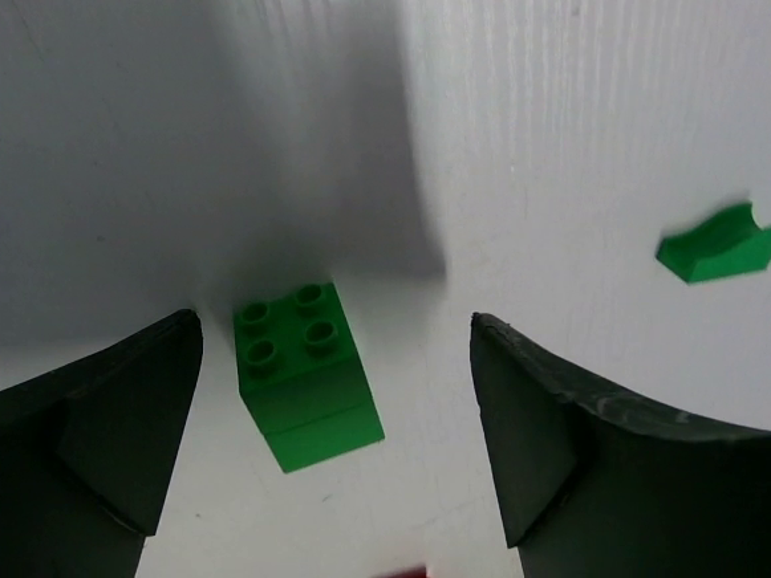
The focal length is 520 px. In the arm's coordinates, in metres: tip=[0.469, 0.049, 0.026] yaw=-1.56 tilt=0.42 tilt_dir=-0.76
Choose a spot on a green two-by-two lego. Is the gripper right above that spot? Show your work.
Green two-by-two lego: at (307, 371)
Where the gripper would land: (333, 323)
Gap right in the image ≈ -0.012 m
Gap up in the image ≈ 0.003 m
Image right, in the arm's axes = (cos(yaw), sin(yaw)) = (cos(-1.56), sin(-1.56)) = (0.011, -1.000)
Image up, in the arm's axes = (-sin(yaw), cos(yaw)) = (1.000, 0.011)
Move = gap right · image right + gap up · image up = -0.012 · (0.011, -1.000) + 0.003 · (1.000, 0.011) = (0.003, 0.012) m
Goal = tip + move = (0.469, 0.049) + (0.003, 0.012) = (0.472, 0.061) m
Length of the move = √(0.003² + 0.012²) = 0.012 m
Lined up (within 0.02 m)? 0.012 < 0.02, so yes
